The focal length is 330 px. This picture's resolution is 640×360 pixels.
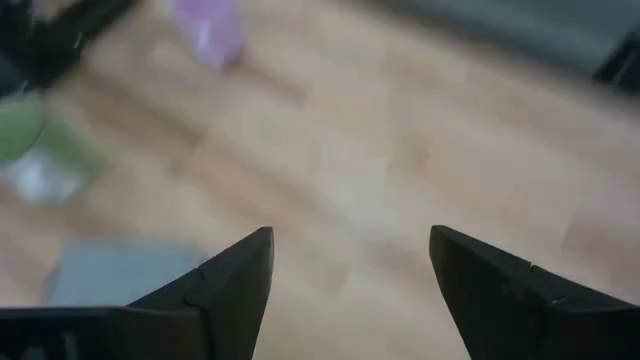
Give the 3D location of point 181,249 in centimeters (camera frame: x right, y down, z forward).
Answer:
(-16.8, 8.2, 38.9)

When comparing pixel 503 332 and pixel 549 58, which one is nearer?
pixel 503 332

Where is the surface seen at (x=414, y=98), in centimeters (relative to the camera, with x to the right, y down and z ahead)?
(13.3, -11.8, 46.1)

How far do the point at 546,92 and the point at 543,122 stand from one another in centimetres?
5.3

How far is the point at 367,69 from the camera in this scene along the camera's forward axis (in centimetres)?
48.7

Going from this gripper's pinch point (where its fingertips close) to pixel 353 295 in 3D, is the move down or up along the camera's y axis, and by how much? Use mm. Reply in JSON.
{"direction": "down", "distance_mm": 108}

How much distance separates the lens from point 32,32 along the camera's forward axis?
1.609 ft

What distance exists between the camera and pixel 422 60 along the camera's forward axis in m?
0.488

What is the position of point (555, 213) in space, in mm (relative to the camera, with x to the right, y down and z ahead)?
(280, 39, 384)

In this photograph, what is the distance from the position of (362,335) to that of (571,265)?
0.247 meters

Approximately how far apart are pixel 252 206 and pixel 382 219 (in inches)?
6.36

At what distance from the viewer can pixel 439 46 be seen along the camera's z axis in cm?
49.8

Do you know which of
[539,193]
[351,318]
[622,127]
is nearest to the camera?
[351,318]

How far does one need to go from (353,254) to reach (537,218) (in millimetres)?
224

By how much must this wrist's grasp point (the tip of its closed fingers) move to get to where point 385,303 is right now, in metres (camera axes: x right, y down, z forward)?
(0.060, 0.115, 0.245)

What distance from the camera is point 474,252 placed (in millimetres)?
82

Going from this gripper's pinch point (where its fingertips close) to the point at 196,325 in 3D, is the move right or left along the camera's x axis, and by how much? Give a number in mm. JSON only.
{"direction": "left", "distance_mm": 32}

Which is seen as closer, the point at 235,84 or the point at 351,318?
the point at 351,318

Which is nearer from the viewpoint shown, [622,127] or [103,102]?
[622,127]

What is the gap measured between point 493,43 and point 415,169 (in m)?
0.244

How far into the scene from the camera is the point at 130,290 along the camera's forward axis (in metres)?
0.349

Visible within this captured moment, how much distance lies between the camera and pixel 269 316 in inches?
13.95

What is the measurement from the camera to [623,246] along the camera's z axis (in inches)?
14.38

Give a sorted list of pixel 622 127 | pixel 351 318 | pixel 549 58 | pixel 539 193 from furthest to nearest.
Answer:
pixel 549 58 > pixel 622 127 > pixel 539 193 > pixel 351 318

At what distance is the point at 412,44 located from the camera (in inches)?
19.76

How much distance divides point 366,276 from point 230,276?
1.039ft

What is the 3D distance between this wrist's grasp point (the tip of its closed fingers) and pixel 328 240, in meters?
0.281
